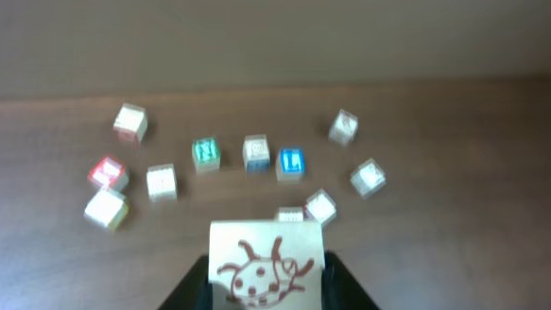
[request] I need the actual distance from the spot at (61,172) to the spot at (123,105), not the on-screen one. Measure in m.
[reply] 0.121
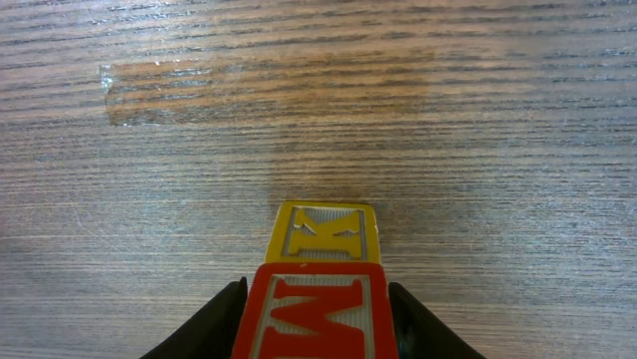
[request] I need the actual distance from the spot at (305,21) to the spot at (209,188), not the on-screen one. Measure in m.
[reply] 0.059
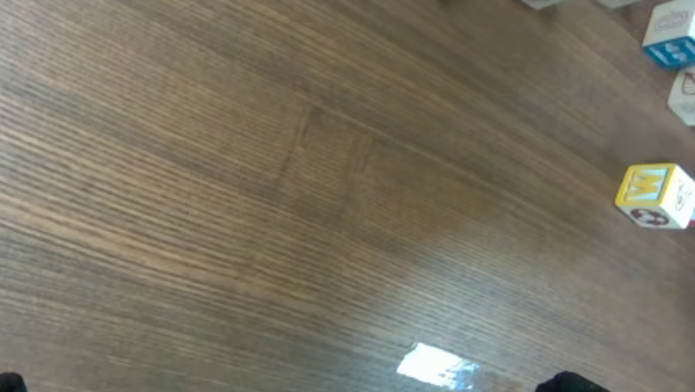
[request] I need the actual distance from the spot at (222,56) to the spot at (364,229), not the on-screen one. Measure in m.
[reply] 0.107
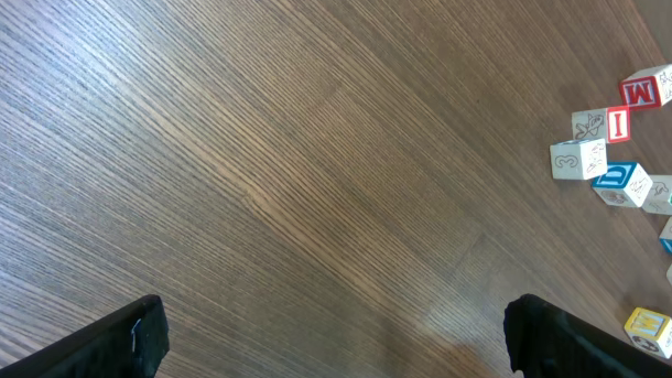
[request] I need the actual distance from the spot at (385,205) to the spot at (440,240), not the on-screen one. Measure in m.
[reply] 0.056
